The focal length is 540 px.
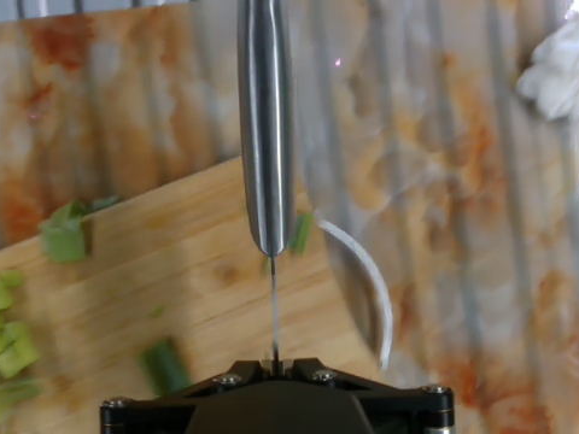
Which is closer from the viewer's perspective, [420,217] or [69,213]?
[69,213]

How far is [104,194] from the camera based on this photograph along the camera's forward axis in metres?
0.378

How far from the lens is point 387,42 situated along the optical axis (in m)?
0.379

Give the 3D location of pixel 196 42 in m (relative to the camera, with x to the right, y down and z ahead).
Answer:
(-0.064, -0.119, 0.374)

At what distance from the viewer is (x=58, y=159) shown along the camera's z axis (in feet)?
1.232

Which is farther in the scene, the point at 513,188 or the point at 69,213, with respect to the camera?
the point at 513,188

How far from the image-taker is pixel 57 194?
1.235ft

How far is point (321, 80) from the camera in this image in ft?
1.241

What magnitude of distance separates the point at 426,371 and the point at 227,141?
21.6 cm

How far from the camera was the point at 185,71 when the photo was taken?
375 millimetres

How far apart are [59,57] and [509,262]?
34.3 cm

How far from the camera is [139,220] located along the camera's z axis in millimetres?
363

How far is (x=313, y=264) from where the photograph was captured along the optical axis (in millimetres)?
369

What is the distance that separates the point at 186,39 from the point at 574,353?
35.2 cm

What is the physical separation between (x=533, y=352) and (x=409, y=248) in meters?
0.117

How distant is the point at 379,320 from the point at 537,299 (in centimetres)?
11.3

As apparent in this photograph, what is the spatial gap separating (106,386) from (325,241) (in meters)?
0.177

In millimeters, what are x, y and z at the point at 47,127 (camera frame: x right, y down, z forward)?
(-166, -62, 374)

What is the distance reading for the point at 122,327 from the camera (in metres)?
0.366

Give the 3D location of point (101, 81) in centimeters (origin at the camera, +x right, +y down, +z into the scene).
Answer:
(-12.8, -9.3, 37.4)
